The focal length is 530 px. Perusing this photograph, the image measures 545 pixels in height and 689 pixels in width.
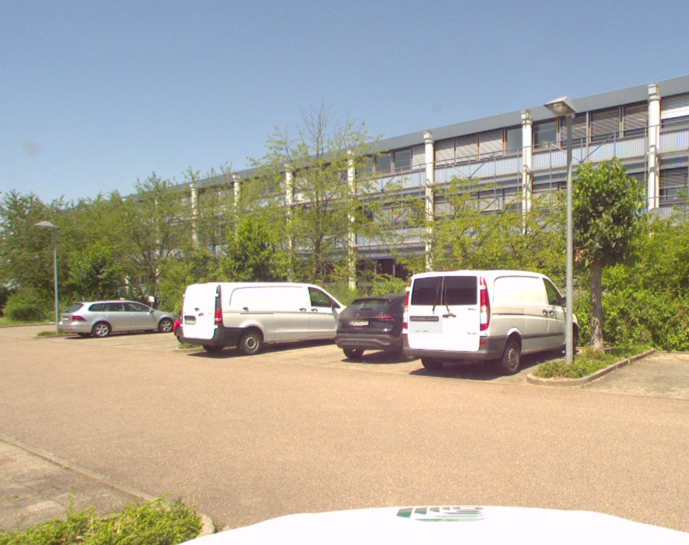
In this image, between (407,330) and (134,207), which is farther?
(134,207)

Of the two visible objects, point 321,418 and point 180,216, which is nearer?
point 321,418

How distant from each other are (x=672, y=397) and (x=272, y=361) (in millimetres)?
8625

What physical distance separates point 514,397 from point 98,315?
1966cm

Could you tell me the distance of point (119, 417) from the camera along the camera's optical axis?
301 inches

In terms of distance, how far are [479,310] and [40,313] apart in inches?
1409

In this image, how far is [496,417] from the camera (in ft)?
20.1

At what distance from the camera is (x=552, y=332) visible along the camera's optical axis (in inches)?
417

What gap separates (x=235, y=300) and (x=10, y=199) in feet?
99.5

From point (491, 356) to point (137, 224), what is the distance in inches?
1132

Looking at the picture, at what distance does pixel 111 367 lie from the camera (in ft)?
42.8

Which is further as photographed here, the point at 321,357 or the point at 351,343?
the point at 321,357

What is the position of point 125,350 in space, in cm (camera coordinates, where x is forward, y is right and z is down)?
(1722, -633, 237)

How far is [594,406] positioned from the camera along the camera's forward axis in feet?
20.9

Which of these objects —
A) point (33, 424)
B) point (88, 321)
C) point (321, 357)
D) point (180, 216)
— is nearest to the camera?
point (33, 424)

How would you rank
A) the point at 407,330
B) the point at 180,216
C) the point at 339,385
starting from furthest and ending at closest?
the point at 180,216 > the point at 407,330 > the point at 339,385

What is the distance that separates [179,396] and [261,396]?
4.27 ft

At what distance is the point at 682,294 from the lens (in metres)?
12.0

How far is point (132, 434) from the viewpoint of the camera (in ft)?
21.6

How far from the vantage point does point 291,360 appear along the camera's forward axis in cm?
1277

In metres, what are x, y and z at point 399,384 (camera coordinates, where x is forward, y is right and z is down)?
(8.79, 0.97, 1.85)

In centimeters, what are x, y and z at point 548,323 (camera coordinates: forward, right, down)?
(1047, 427, 103)

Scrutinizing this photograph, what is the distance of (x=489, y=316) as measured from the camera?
28.1 ft
